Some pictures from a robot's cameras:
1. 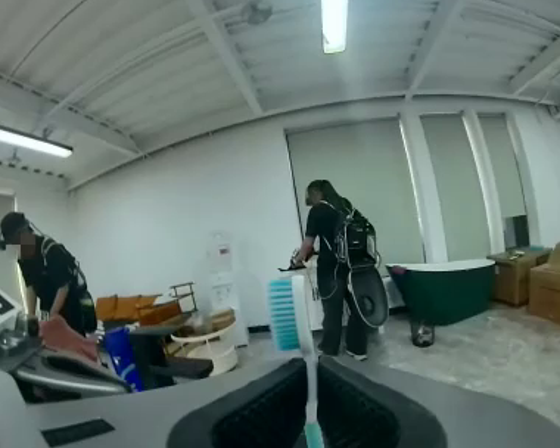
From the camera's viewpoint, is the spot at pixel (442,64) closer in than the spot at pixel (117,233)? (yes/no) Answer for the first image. yes
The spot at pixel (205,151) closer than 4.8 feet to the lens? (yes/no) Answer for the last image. no
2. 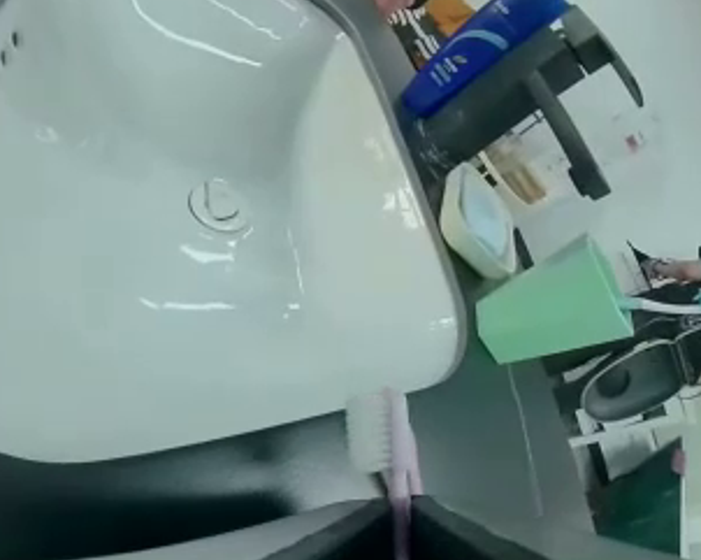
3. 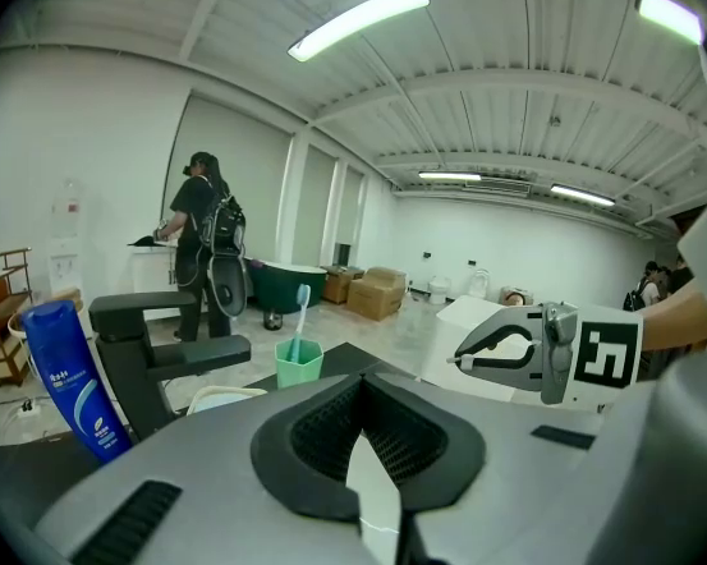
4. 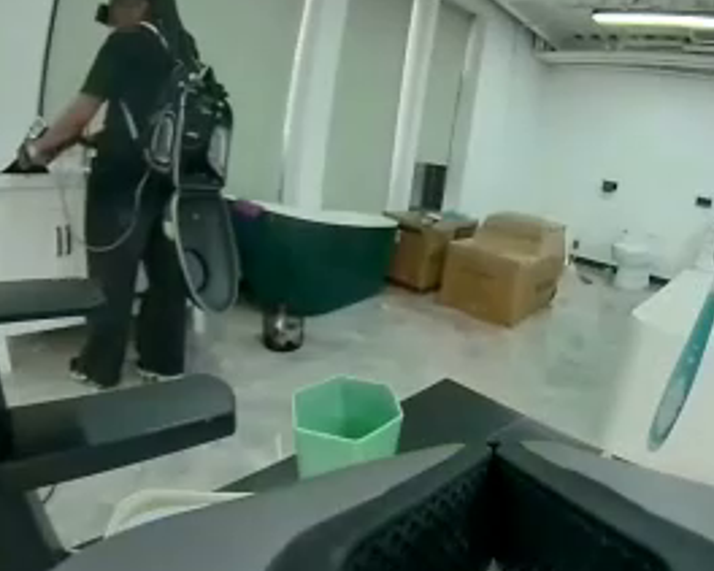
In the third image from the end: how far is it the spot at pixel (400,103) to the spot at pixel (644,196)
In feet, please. It's about 8.0 feet.
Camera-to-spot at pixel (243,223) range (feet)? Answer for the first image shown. The spot at pixel (243,223) sits about 9.2 feet away.
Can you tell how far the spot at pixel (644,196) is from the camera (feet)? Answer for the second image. Close to 6.1 feet.
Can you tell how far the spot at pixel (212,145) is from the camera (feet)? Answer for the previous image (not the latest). Close to 5.7 feet.
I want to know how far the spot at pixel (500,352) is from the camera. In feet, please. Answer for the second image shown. Looks like 0.7 feet.
